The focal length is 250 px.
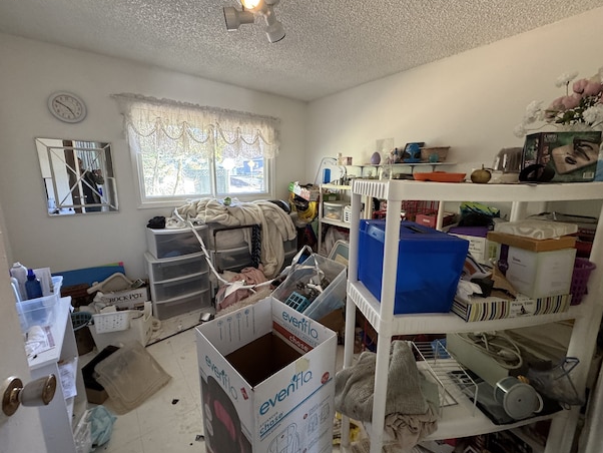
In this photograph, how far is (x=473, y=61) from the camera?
76.2 inches

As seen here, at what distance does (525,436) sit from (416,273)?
860mm

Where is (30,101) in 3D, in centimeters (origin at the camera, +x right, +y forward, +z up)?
(-209, 188, 96)

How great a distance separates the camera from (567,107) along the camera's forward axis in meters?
0.98

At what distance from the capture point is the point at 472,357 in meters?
0.95

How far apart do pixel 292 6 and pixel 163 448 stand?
8.21ft

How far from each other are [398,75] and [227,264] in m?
2.50

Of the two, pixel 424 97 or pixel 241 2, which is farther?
pixel 424 97

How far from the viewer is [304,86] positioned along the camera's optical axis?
282 centimetres

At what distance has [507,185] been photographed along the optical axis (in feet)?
2.00

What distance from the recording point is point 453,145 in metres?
2.09

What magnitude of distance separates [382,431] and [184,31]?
2.42 meters

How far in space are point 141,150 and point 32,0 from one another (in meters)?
1.12

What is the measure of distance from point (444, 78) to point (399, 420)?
243 cm

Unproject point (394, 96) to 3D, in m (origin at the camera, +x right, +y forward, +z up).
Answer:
(0.90, 2.47, 1.27)

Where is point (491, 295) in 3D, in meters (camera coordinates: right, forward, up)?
(0.51, 0.69, -0.19)

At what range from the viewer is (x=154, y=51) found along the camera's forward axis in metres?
2.02

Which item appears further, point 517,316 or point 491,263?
point 491,263

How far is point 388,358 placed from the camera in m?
0.67

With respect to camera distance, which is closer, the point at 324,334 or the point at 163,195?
the point at 324,334

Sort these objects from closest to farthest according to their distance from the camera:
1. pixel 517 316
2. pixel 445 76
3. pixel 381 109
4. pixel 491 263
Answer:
pixel 517 316 → pixel 491 263 → pixel 445 76 → pixel 381 109

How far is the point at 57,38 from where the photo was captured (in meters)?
1.83

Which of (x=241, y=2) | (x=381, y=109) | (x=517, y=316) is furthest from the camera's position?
(x=381, y=109)
